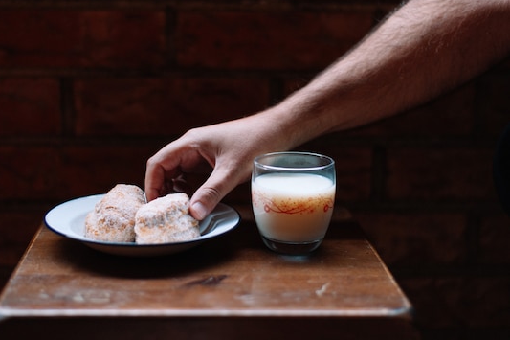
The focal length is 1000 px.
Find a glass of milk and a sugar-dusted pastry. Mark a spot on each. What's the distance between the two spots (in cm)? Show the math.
Glass of milk: pixel (293, 199), depth ≈ 93.9 cm
Sugar-dusted pastry: pixel (166, 220), depth ≈ 92.1 cm
Gap in the image plane ≈ 12.0 cm
Depth gap = 93.9 − 92.1 = 1.8 cm
Total distance = √(gap in the image plane² + depth gap²) = √(12.0² + 1.8²) = 12.1 cm
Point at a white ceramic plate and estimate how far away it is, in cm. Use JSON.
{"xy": [82, 206], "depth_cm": 102.5}
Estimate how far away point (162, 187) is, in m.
1.038
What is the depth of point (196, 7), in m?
1.184
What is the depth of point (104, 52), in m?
1.194
